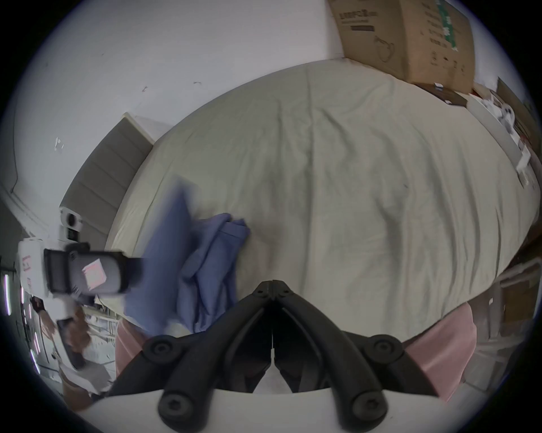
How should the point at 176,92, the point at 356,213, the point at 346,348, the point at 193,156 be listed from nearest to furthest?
the point at 346,348
the point at 356,213
the point at 193,156
the point at 176,92

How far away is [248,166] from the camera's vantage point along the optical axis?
0.969 feet

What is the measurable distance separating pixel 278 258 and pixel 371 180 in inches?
6.45

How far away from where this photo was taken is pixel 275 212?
223mm

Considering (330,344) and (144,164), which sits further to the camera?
(144,164)

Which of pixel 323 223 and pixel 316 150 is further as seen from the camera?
pixel 316 150

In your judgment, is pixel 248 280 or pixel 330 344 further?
pixel 248 280

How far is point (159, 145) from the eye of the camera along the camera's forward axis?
800 mm

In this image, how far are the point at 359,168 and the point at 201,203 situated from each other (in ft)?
0.938

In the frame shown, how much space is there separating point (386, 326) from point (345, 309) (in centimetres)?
5.2

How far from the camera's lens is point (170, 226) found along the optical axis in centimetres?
14.3

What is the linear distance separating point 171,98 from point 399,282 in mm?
1334

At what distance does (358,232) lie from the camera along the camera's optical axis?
0.167 m

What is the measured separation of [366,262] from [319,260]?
0.175ft

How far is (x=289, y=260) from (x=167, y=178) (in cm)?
46.6

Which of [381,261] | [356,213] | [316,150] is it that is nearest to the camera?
[381,261]

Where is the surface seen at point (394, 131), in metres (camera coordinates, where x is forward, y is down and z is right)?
(0.211, -0.158, 0.228)

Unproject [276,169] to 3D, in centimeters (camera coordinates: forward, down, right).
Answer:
(26.3, -8.0, 1.0)

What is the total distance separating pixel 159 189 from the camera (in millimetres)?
427

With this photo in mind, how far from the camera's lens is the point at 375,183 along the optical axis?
0.185 m

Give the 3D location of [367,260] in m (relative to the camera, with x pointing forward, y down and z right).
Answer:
(0.149, 0.047, 0.104)

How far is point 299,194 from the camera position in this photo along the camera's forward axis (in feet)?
0.732

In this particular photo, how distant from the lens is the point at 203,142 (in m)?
0.452
